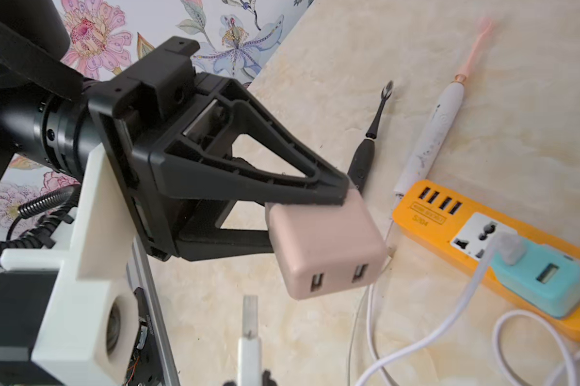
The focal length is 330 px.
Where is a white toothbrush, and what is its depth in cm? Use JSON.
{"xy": [430, 140], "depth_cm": 34.0}
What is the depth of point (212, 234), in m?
0.17
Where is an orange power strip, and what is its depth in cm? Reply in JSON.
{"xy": [440, 219], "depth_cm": 29.0}
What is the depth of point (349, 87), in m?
0.49
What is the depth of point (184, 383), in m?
0.46
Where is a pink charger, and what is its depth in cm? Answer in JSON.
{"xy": [330, 249], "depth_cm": 12.5}
